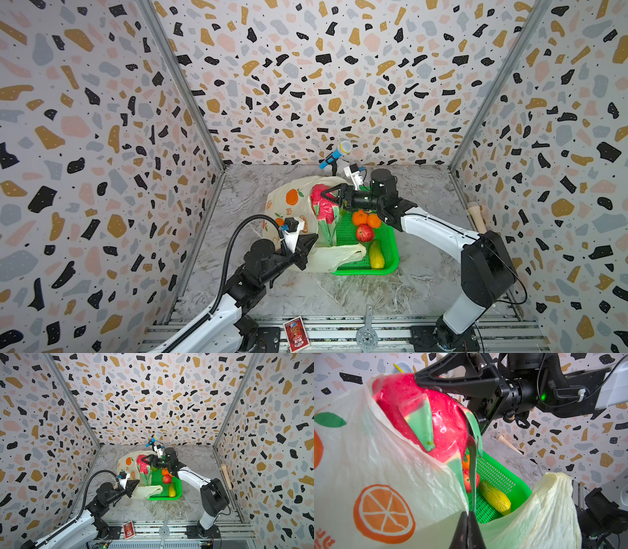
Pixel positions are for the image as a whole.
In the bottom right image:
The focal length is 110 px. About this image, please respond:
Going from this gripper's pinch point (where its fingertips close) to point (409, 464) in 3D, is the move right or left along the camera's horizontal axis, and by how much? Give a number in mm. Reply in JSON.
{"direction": "left", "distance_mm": 48}

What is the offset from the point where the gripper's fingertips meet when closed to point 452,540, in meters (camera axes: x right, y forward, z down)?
(-0.009, -0.028, -0.003)

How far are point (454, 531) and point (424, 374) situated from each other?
0.461 feet

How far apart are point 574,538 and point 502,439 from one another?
68.8 cm

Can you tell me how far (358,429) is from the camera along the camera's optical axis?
0.294 feet

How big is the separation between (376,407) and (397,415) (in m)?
0.02

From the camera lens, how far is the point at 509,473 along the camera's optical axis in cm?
35.3

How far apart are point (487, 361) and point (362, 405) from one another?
0.407 feet

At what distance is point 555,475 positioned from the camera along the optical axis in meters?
0.15

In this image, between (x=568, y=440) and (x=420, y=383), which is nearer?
(x=420, y=383)

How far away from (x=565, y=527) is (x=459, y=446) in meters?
0.15

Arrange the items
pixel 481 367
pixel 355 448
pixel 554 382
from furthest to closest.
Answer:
pixel 554 382 > pixel 481 367 > pixel 355 448

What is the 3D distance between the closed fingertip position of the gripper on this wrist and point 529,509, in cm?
6.7

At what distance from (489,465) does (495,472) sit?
3.3cm

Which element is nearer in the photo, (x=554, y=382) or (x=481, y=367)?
(x=481, y=367)

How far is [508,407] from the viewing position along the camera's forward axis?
0.589 feet

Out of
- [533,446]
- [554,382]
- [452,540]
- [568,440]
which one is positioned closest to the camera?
[452,540]

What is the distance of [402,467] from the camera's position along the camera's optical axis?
8.9 centimetres

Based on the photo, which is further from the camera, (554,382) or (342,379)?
(342,379)

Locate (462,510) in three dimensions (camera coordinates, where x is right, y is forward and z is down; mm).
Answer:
(-6, 92, 42)

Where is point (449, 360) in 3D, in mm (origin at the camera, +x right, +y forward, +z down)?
(-21, 119, -98)

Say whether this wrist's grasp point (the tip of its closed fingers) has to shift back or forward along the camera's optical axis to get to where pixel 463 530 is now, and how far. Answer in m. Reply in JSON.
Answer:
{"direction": "back", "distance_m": 0.022}

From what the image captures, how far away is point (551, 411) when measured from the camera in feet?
0.60

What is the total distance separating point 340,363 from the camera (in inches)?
13.22

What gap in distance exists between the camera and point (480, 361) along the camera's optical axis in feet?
0.39

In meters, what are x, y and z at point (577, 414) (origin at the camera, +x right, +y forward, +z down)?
(0.177, 0.179, -0.065)

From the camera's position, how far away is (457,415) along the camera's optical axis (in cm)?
11.9
